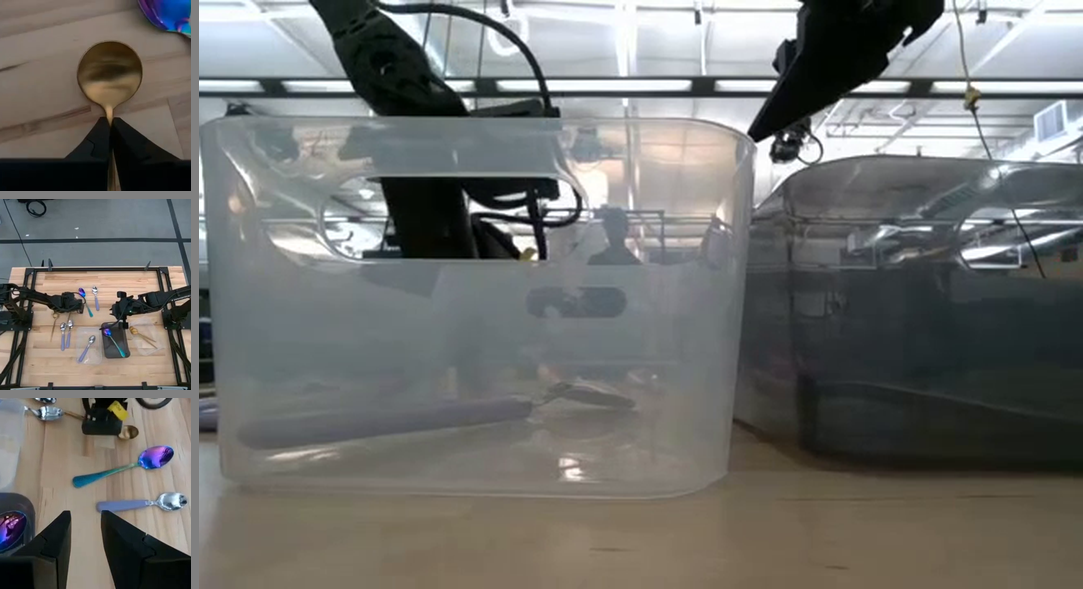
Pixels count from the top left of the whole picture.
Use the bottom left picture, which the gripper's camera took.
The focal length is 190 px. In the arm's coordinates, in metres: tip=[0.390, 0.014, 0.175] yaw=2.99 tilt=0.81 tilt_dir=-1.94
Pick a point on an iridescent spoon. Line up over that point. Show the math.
Iridescent spoon: at (5, 531)
Where the gripper would land: (50, 549)
Gap right in the image: about -0.061 m
Gap up in the image: about 0.015 m
Image right, in the arm's axes = (cos(yaw), sin(yaw)) = (cos(2.99), sin(2.99)) = (-0.989, 0.151)
Image up, in the arm's axes = (-sin(yaw), cos(yaw)) = (-0.151, -0.989)
Move = gap right * image right + gap up * image up = -0.061 * (-0.989, 0.151) + 0.015 * (-0.151, -0.989) = (0.058, -0.024) m
Target = tip + move = (0.390, 0.014) + (0.058, -0.024) = (0.448, -0.010) m
Length of the move = sqrt(0.058^2 + (-0.024)^2) = 0.063 m
Lined up before the move (within 0.02 m)? 0.063 >= 0.02, so no
